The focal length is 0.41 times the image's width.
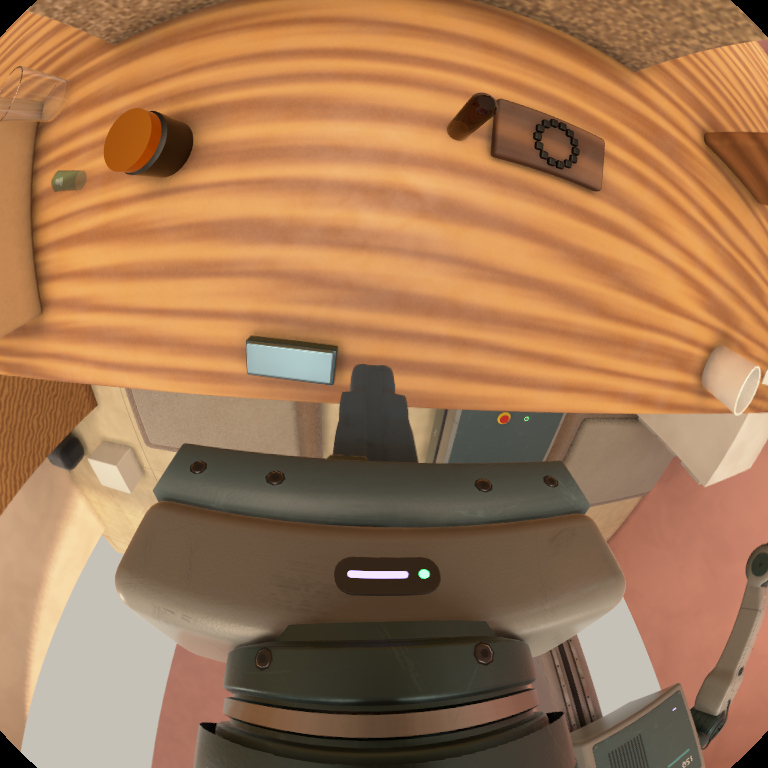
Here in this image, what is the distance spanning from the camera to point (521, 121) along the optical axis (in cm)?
18.3

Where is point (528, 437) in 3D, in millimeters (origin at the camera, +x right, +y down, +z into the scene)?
(527, 195, 1043)

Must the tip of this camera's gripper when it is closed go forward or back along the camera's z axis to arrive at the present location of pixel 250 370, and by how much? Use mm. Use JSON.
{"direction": "forward", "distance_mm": 120}

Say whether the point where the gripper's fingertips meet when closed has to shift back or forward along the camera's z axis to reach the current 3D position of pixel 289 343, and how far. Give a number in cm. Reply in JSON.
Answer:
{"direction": "forward", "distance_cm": 11.8}

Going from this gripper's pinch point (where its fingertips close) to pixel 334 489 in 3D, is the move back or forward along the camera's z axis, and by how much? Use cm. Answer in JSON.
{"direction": "back", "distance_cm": 9.7}

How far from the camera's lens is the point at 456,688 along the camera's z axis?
26mm

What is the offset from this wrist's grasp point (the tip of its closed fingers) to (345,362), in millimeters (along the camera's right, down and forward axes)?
(-31, -20, 141)

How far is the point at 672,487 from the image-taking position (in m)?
1.511

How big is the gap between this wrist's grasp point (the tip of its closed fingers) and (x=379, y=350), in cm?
14.0

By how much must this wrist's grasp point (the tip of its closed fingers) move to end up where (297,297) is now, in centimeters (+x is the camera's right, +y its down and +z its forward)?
(-7.3, -7.8, 10.8)

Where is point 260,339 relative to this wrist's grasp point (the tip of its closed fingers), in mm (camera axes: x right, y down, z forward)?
(-111, -41, 116)

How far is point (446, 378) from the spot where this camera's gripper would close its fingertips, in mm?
170

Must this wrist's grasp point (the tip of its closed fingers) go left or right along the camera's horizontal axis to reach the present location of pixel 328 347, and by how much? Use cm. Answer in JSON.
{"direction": "left", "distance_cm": 4.5}

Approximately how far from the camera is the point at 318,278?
26.4 centimetres

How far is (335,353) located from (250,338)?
8.5 cm

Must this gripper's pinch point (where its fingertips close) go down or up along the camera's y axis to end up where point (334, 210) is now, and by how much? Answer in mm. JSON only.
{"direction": "up", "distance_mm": 146}

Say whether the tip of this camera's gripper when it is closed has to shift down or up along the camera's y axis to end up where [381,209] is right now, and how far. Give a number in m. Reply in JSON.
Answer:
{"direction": "up", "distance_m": 0.147}

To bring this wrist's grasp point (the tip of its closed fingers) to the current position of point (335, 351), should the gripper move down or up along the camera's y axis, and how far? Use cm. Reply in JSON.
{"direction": "up", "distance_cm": 2.9}
